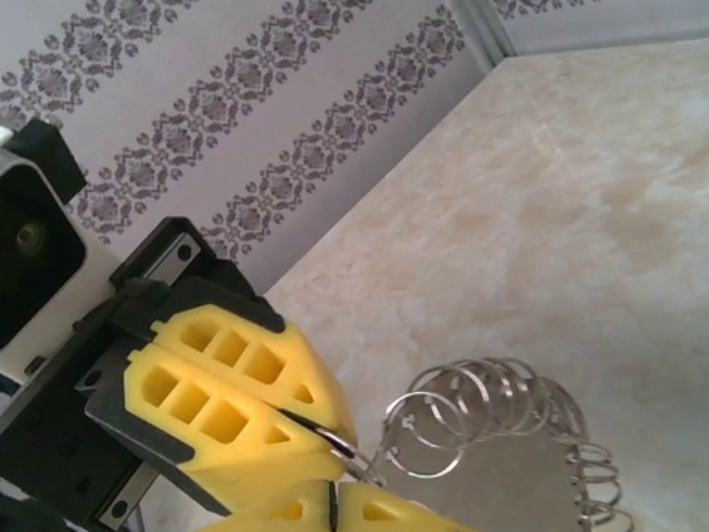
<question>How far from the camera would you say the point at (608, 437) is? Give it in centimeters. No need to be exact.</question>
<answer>Somewhere near 34cm.</answer>
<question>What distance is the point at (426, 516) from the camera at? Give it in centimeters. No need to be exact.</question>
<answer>I'd say 8cm.</answer>
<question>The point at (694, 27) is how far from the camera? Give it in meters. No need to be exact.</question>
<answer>Looks like 0.61m.</answer>
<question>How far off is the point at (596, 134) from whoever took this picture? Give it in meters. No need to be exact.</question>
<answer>0.57m or so.</answer>
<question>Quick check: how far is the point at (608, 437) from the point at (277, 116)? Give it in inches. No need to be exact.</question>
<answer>~22in</answer>
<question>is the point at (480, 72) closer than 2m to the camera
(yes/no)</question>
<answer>Yes</answer>
